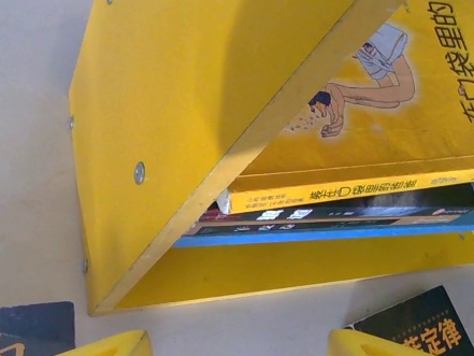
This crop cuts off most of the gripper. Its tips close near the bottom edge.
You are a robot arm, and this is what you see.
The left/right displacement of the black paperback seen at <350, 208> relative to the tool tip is 59 mm right.
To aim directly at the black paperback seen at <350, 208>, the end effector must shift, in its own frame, down.
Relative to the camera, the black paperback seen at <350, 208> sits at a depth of 222 mm.
